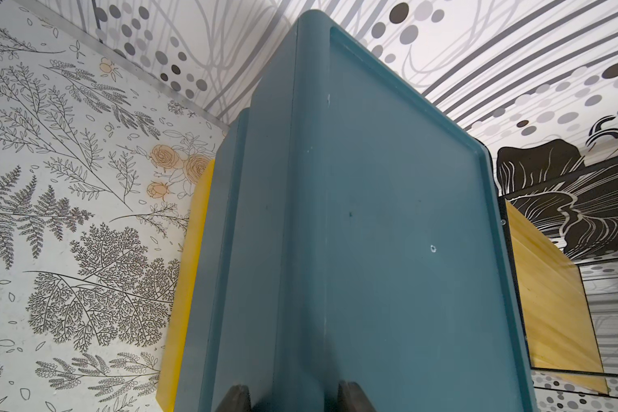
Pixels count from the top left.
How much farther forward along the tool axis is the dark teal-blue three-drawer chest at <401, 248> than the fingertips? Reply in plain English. About 6.3 centimetres along the axis.
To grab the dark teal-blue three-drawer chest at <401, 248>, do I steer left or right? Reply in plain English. Pretty sure it's right.
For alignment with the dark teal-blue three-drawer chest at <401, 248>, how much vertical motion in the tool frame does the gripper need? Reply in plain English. Around 2.0 centimetres up, I think.
